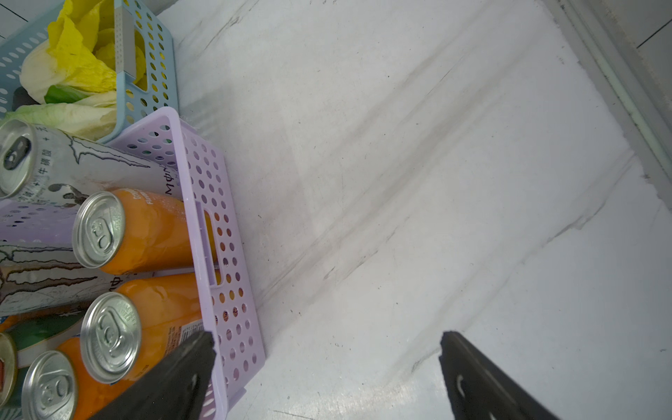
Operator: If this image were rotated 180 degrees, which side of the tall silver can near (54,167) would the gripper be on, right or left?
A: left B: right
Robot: A
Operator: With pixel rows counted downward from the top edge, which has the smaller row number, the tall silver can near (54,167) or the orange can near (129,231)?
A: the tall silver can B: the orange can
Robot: A
